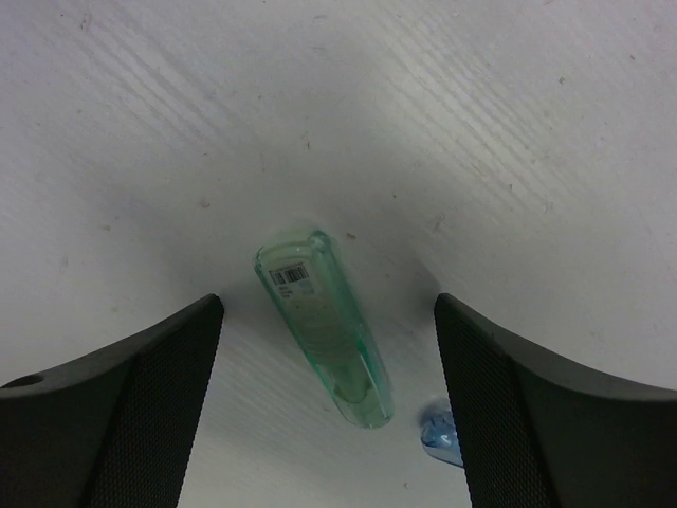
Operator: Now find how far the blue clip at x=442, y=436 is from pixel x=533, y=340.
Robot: Close to 5.2 cm.
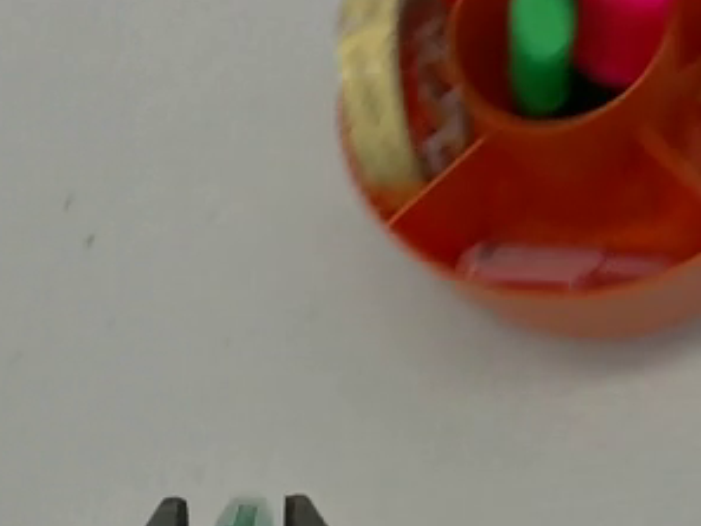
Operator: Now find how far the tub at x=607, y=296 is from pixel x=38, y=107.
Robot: Close to 34.5 cm.
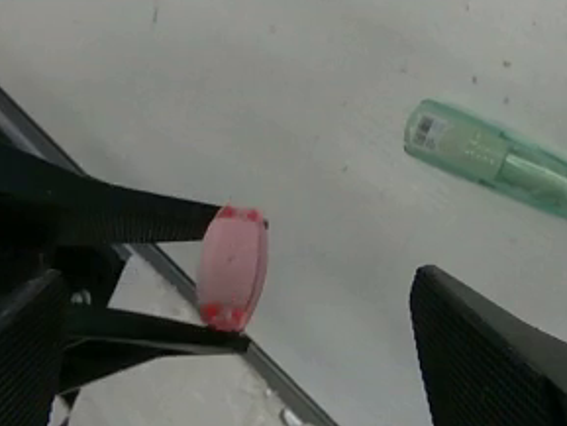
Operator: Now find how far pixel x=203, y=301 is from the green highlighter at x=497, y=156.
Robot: Close to 18.3 cm.
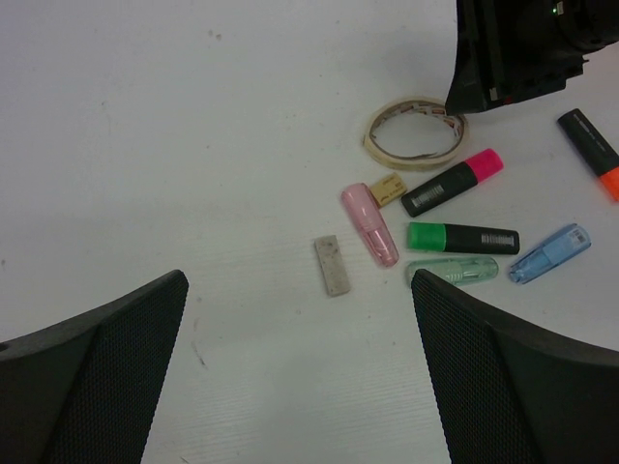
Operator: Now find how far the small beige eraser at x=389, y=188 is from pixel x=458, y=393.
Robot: Close to 27.6 cm.
